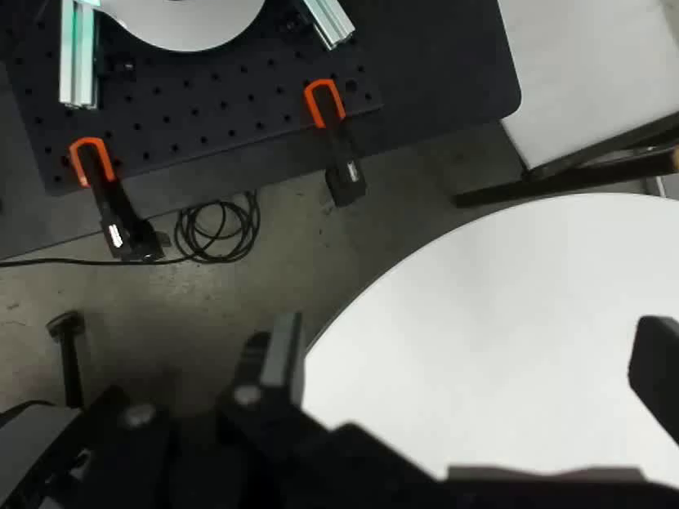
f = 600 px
### Need depth of point x=200, y=328 from the camera.
roughly 143 centimetres

### So how far away from us is point x=105, y=224 in this picture?
roughly 50 centimetres

### Estimate the depth separation of the floor seen at x=221, y=300 relative to point x=577, y=135.
roughly 40 centimetres

